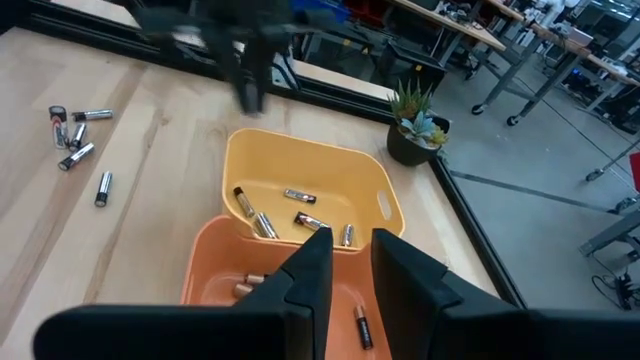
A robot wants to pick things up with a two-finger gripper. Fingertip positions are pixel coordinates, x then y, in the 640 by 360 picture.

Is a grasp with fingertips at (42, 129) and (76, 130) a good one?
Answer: Yes

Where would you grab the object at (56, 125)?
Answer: [[39, 131], [79, 131]]

